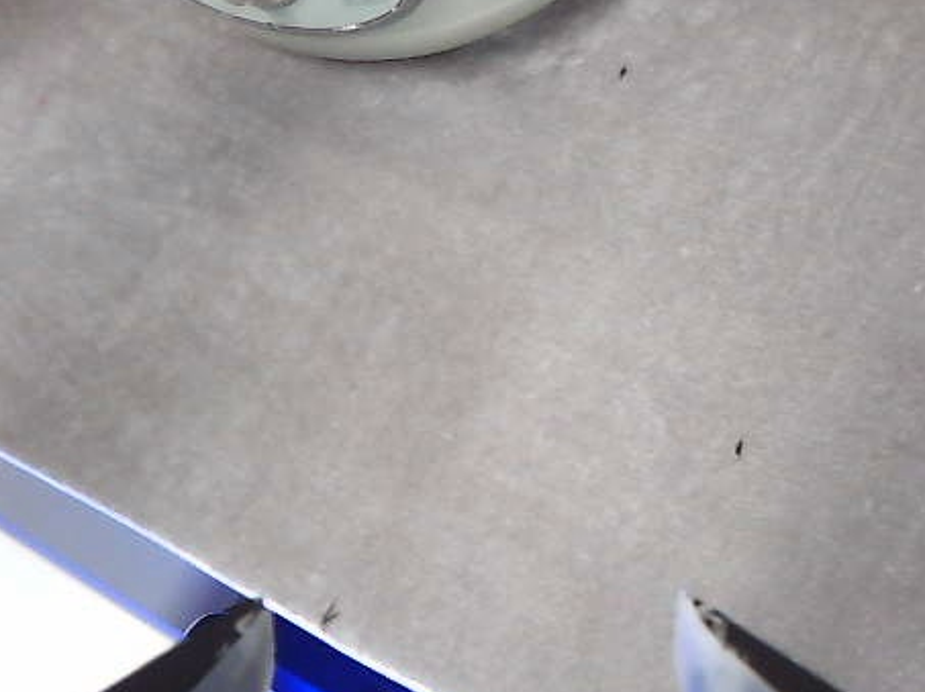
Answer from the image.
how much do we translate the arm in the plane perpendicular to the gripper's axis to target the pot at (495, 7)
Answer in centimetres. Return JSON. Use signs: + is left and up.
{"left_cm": 0, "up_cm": 10}
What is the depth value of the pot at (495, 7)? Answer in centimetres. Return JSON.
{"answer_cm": 35}
